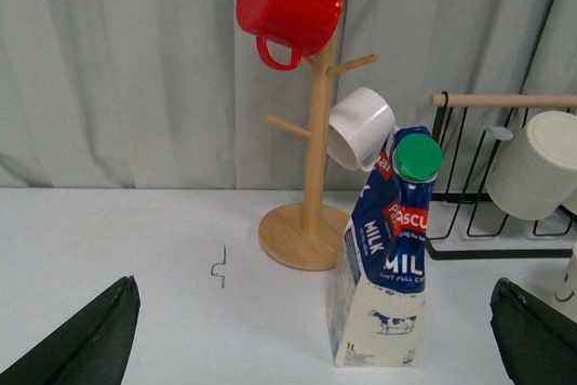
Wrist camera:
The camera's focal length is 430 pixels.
depth at the green cap (centimeters) = 28.1
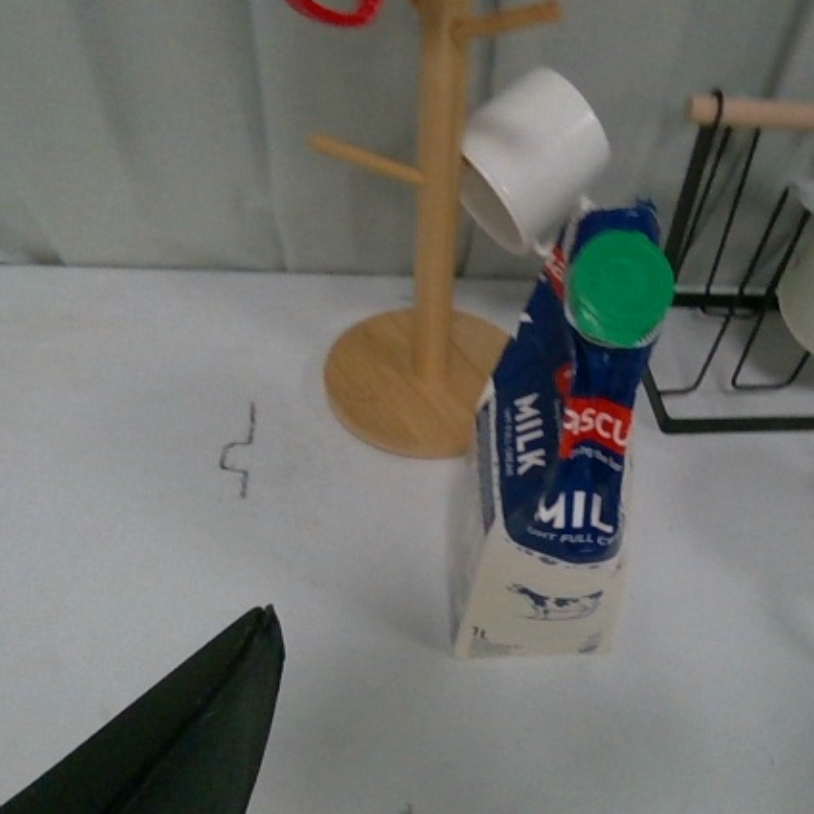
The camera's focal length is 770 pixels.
depth at the green cap (centimeters) = 21.6
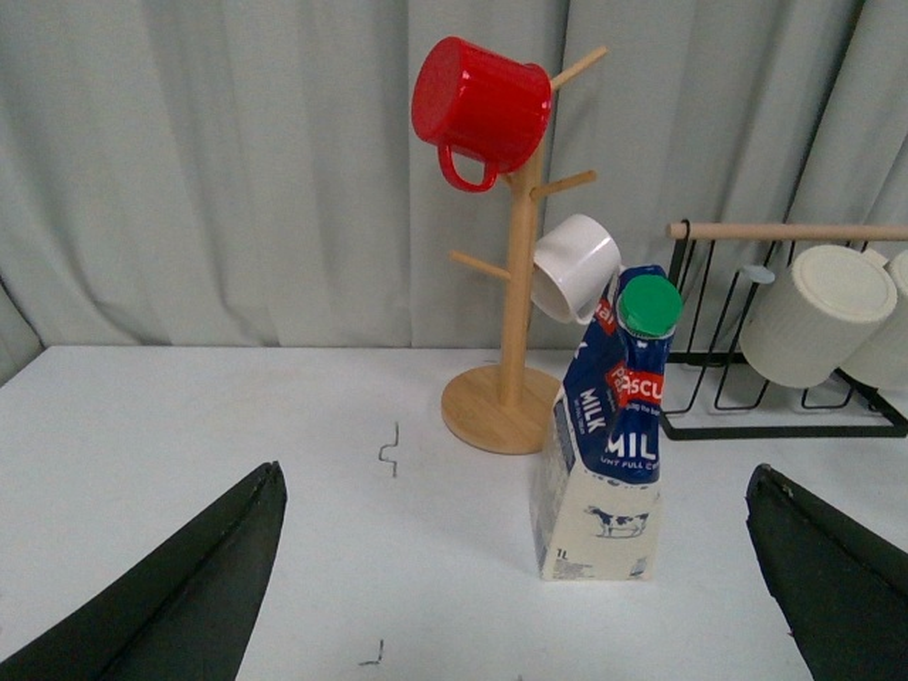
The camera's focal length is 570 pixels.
depth at the cup at <480, 107> (centimeters) = 34.7
